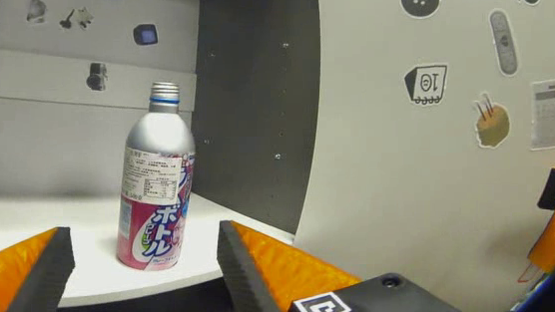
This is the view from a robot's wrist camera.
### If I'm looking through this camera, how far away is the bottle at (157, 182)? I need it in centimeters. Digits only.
24.8

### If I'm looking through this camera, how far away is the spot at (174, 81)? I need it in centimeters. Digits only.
49.0

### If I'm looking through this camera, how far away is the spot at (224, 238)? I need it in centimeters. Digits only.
15.5

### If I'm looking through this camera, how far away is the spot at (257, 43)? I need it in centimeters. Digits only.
43.5

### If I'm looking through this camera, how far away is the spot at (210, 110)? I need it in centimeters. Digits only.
51.3

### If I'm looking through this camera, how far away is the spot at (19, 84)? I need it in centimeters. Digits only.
31.4

